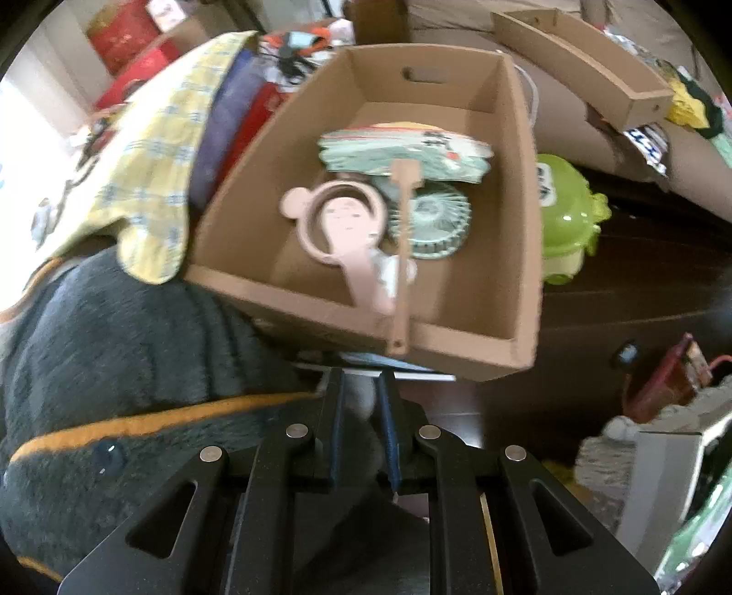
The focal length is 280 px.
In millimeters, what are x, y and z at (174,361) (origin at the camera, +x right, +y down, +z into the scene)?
(-127, 40, 161)

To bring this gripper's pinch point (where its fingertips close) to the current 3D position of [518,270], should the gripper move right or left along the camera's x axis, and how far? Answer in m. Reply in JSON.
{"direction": "right", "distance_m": 0.093}

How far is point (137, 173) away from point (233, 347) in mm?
167

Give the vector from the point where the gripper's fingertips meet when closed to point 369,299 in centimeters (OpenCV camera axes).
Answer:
(0.8, -4.0, 10.7)

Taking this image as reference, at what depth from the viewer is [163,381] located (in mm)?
150

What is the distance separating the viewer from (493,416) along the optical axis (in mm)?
556

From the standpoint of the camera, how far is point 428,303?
0.245 metres

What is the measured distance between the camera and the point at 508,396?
561mm

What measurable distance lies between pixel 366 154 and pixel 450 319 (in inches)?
7.37

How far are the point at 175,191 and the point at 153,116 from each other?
86 mm

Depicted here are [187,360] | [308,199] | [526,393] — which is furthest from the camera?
[526,393]

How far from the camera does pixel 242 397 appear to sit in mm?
203

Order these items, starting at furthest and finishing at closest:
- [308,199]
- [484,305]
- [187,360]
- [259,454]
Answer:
[308,199] → [484,305] → [187,360] → [259,454]

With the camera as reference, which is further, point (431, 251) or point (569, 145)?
point (569, 145)

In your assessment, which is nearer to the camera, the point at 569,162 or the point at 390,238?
the point at 390,238

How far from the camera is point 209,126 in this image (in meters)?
0.216

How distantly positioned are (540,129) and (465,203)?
0.298 m

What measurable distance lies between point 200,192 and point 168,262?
108 millimetres

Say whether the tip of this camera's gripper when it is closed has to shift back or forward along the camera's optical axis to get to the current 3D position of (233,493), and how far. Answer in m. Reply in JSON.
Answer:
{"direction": "back", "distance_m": 0.069}

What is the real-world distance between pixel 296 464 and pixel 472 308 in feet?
0.687

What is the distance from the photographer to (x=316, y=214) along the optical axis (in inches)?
10.42

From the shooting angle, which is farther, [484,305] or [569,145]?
[569,145]

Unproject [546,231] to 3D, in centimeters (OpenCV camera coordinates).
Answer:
(28.0, -10.7, 34.5)

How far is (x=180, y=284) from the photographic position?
178 millimetres

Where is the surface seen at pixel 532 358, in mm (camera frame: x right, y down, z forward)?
(86, 27, 118)

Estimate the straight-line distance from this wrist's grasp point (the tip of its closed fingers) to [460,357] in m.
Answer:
0.049

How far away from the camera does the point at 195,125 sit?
0.187m
